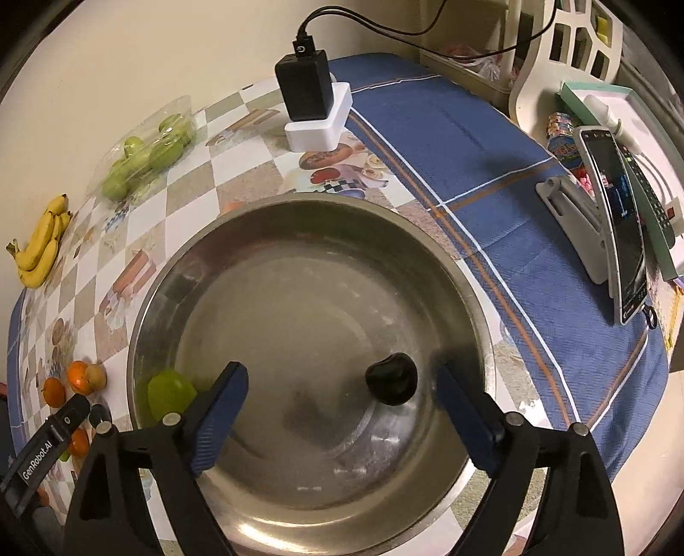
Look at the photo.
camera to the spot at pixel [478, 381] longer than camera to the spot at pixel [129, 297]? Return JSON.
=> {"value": false}
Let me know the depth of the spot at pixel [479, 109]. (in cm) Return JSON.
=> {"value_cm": 24.0}
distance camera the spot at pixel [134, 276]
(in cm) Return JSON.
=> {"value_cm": 20.8}
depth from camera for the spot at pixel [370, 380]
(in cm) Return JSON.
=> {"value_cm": 13.5}
